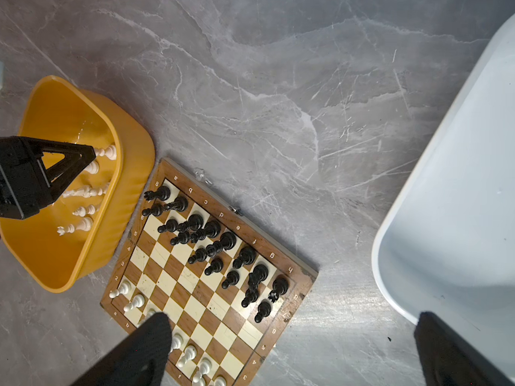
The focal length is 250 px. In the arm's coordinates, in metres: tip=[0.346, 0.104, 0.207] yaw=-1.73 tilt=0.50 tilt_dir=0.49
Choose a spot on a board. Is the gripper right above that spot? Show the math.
Board: pixel (214, 324)
Where the gripper would land: (344, 216)
Offset right in the image ≈ -0.159 m
Offset up in the image ≈ -0.139 m
Image right, in the arm's axes = (cos(yaw), sin(yaw)) = (cos(-1.73), sin(-1.73)) = (-0.159, -0.987)
Image up, in the arm's axes = (-sin(yaw), cos(yaw)) = (0.987, -0.159)
Move = offset right × image right + offset up × image up = -0.159 × (-0.159, -0.987) + (-0.139) × (0.987, -0.159) = (-0.112, 0.179) m
Goal = tip + move = (0.346, 0.104) + (-0.112, 0.179) = (0.234, 0.283) m
Length of the move = √((-0.112)² + 0.179²) = 0.211 m
Lined up (within 0.02 m)? 0.211 ≥ 0.02, so no
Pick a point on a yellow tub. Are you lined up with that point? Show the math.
Yellow tub: pixel (68, 114)
Where the gripper would land: (344, 216)
Offset right in the image ≈ -0.378 m
Offset up in the image ≈ 0.116 m
Image right, in the arm's axes = (cos(yaw), sin(yaw)) = (cos(-1.73), sin(-1.73)) = (-0.159, -0.987)
Image up, in the arm's axes = (-sin(yaw), cos(yaw)) = (0.987, -0.159)
Move = offset right × image right + offset up × image up = -0.378 × (-0.159, -0.987) + 0.116 × (0.987, -0.159) = (0.175, 0.355) m
Goal = tip + move = (0.346, 0.104) + (0.175, 0.355) = (0.521, 0.459) m
Length of the move = √(0.175² + 0.355²) = 0.396 m
Lined up (within 0.02 m)? 0.396 ≥ 0.02, so no
